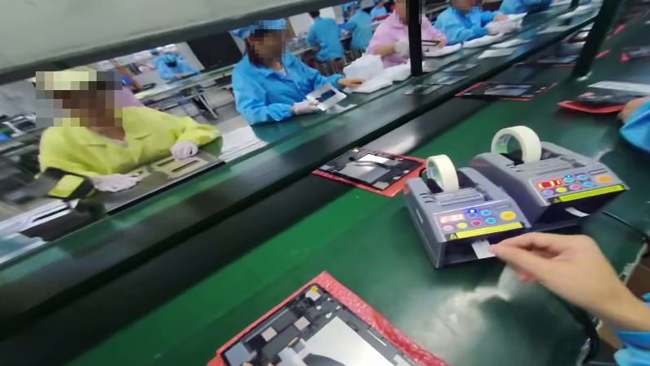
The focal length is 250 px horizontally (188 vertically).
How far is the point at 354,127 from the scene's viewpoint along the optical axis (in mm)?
1324

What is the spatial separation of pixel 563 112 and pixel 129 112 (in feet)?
4.733

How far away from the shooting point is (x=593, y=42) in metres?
0.797

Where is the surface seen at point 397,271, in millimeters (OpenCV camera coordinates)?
(118, 189, 377)

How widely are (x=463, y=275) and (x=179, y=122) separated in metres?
1.283

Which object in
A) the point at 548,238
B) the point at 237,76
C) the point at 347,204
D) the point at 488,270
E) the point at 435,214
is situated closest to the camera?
the point at 548,238

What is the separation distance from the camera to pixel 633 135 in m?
0.449

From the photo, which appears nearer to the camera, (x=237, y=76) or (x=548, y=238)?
(x=548, y=238)

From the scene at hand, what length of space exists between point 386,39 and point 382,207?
5.459 feet

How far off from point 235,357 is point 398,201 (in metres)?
0.434

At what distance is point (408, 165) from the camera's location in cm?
64.9

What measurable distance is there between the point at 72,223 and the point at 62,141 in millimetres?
417

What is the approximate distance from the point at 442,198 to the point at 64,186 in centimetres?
115.2

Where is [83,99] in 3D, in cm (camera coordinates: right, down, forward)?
(-83.3, -37.0, 107.9)

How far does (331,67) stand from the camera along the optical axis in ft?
15.049

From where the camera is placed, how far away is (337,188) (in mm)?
645

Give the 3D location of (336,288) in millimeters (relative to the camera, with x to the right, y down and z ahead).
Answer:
(17, 202, 341)

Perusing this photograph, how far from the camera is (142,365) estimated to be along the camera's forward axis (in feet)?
1.201

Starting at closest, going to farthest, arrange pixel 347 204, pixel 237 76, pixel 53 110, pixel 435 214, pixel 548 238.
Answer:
pixel 548 238
pixel 435 214
pixel 347 204
pixel 53 110
pixel 237 76

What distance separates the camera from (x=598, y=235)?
328 mm

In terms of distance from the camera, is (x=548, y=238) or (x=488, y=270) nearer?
(x=548, y=238)

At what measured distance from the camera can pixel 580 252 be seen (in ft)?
0.617
